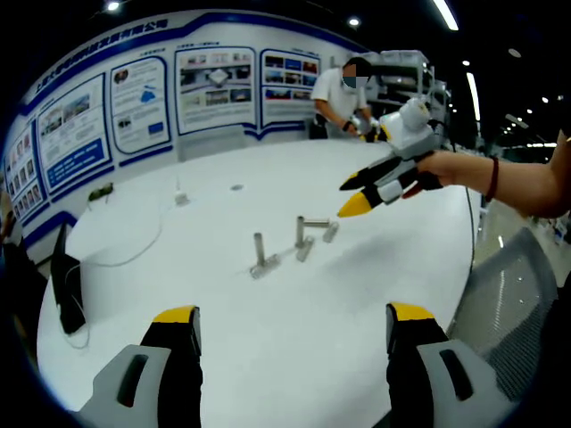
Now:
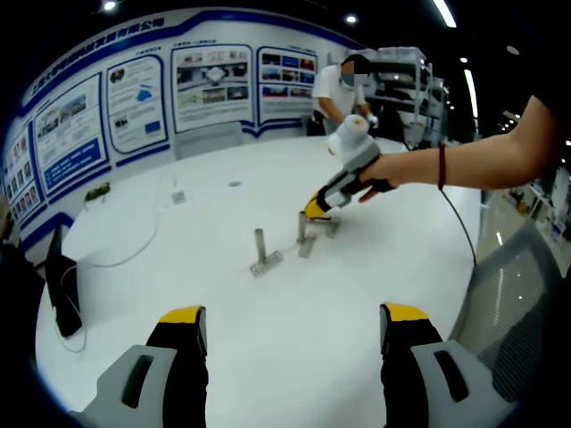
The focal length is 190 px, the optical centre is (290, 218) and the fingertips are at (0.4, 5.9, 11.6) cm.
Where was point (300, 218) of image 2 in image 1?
[298, 223]
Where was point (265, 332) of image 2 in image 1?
[262, 331]
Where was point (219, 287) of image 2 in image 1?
[218, 288]
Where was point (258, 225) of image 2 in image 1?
[257, 229]
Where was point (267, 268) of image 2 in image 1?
[266, 270]
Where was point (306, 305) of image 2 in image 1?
[303, 306]
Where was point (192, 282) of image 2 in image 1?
[192, 283]
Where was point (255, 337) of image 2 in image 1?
[252, 336]
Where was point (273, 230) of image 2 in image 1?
[272, 234]
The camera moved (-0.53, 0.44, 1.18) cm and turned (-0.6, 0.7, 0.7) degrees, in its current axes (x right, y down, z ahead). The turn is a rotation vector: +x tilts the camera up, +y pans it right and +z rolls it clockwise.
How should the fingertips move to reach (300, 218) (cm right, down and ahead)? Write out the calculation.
Match in image 1: (298, 223)
Lens distortion: small
Corrected for the turn = (298, 223) rotated by (0.6, -0.7, -0.7) degrees = (296, 221)
Shift in x = 296 − 300 = -4 px, too small to triangulate
Depth by eye ≈ 29.2 cm
Right of the camera = (x − centre x) × depth ÷ focal length = (300 − 290) × 29.2 ÷ 190 = 1.5 cm
Down from the camera = (y − centre y) × depth ÷ focal length = (218 − 218) × 29.2 ÷ 190 = 0.0 cm
From the fingertips = (right, down, depth) − fingertips = (1.5, 0.0, 29.2) − (0.4, 5.9, 11.6) = (1.1, -5.9, 17.6) cm
Is that point where the fingertips would close? no
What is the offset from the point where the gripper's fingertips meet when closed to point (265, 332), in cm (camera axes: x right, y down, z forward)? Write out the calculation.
Match in image 1: (262, 331)
Lens distortion: too large to triangulate
Depth by eye ≈ 18.6 cm
Right of the camera ≈ -2.8 cm
Down from the camera ≈ 12.9 cm
From the fingertips = (right, down, depth) − fingertips = (-2.8, 12.9, 18.6) − (0.4, 5.9, 11.6) = (-3.2, 7.0, 7.0) cm
Is that point where the fingertips would close? no
